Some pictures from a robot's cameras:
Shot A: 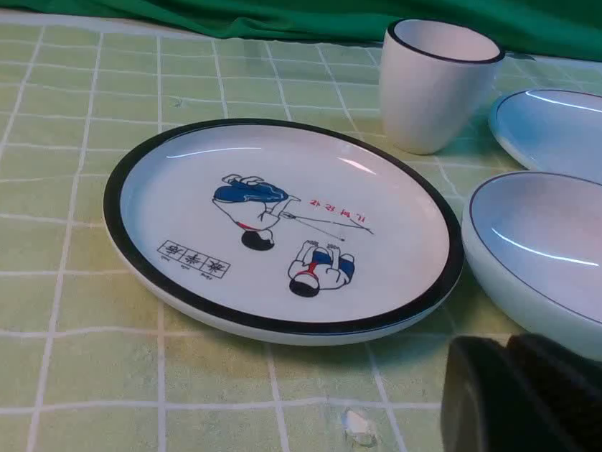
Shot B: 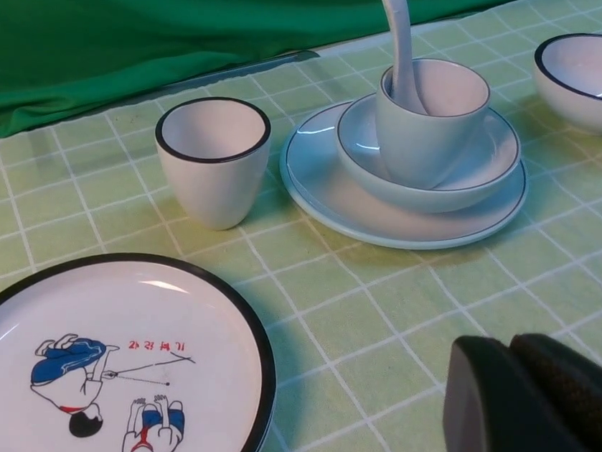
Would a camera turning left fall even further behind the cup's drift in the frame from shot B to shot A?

yes

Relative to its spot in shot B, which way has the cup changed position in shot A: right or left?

right

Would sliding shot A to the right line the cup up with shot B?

no

